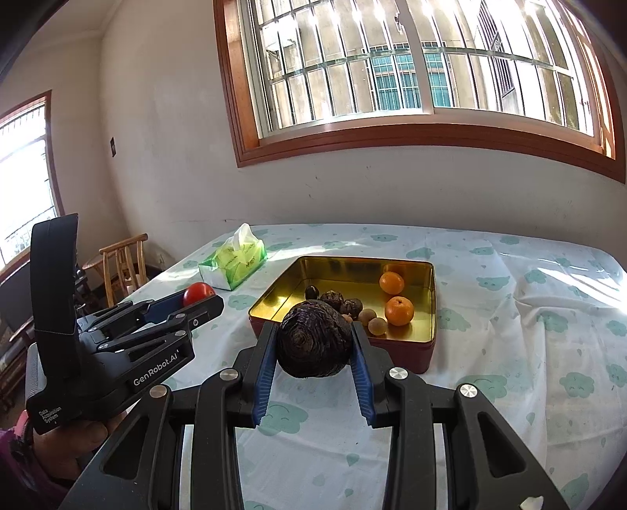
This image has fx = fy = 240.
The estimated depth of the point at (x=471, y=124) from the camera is 470 mm.
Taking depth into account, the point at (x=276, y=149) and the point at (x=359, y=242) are 514 mm apart.
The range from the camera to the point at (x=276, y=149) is 819 mm.
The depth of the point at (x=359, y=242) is 575 mm.
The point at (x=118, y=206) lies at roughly 2030 mm from the camera.
